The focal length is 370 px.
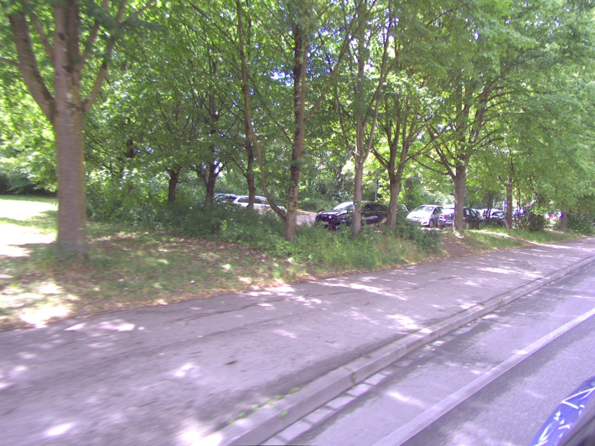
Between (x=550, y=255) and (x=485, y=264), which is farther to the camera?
(x=550, y=255)

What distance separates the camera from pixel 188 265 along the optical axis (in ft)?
23.2

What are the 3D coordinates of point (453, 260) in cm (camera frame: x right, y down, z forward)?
(471, 109, 1147)

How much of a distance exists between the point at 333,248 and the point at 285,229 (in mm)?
1783

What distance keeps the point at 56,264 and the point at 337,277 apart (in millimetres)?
5154

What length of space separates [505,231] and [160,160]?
20.1 m

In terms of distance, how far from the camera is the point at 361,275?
26.5 feet

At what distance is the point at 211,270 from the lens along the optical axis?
22.6 ft

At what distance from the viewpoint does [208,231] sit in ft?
36.3

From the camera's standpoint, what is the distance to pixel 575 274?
10.8 metres

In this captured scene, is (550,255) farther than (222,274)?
Yes

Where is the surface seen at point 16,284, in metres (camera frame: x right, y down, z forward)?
(-3.92, 0.82, 4.95)

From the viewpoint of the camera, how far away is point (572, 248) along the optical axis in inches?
723

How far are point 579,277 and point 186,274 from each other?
33.2 feet

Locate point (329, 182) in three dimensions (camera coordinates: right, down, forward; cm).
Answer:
(440, -549, 5188)

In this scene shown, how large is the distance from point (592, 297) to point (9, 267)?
10.4 metres

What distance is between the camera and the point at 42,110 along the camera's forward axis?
563 cm

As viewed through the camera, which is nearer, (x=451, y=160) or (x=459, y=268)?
(x=459, y=268)

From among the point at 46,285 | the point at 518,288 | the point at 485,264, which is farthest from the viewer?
the point at 485,264

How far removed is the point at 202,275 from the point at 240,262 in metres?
1.34

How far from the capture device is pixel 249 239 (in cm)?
1005

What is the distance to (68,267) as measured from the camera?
18.5ft

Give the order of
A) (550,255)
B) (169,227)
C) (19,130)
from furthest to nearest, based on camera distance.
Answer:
(550,255) → (169,227) → (19,130)
